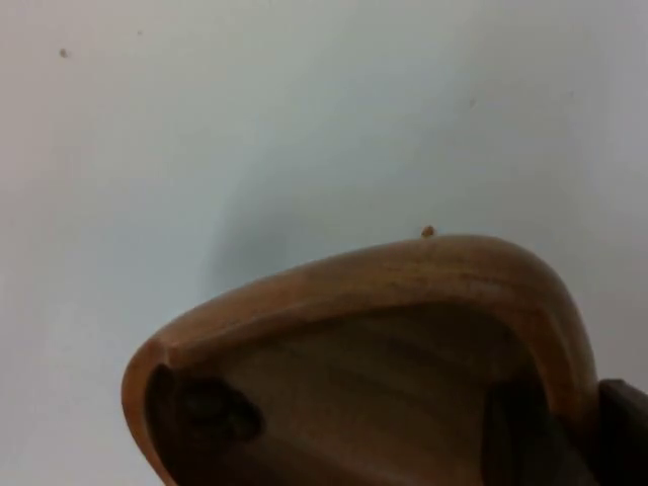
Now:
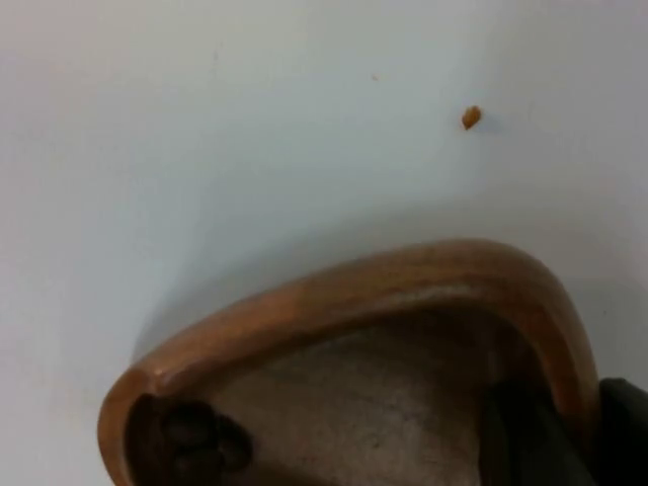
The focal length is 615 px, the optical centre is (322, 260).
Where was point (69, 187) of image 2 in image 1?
[170, 258]
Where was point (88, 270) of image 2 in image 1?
[178, 313]
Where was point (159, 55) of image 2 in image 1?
[237, 178]
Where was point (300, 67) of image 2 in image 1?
[326, 191]
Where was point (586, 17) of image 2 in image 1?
[504, 173]
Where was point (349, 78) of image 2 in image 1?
[357, 200]
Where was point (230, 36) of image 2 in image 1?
[283, 170]
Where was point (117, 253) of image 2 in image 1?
[198, 302]
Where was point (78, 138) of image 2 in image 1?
[180, 226]
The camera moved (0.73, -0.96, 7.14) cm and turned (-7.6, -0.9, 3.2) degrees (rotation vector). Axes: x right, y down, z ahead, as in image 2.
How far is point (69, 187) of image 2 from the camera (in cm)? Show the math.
In image 1: (170, 258)
Lens distortion: small
Without the rotation = (170, 258) rotated by (7.6, 0.9, -3.2) degrees = (177, 184)
Parallax in x = 177 - 69 = 108 px
Pixels from centre = 177 - 322 = -145 px
Depth = (focal length * move right - pixels from centre * move ahead) / parallax = (615 * 0.73 - (-145) * 7.14) / 108 = (448.95 - (-1035.3)) / 108 = 1484.25 / 108 = 13.7 cm
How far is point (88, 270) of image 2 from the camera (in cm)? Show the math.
In image 1: (178, 313)
Lens distortion: small
Without the rotation = (178, 313) rotated by (7.6, 0.9, -3.2) degrees = (190, 239)
Parallax in x = 190 - 88 = 102 px
Pixels from centre = 190 - 322 = -132 px
Depth = (focal length * move right - pixels from centre * move ahead) / parallax = (615 * 0.73 - (-132) * 7.14) / 102 = (448.95 - (-942.48)) / 102 = 1391.43 / 102 = 13.6 cm
